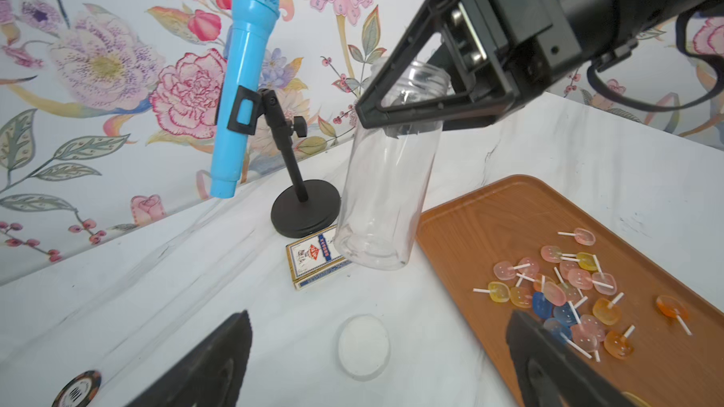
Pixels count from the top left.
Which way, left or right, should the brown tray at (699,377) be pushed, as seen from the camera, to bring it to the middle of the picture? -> left
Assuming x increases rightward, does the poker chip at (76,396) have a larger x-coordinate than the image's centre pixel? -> no
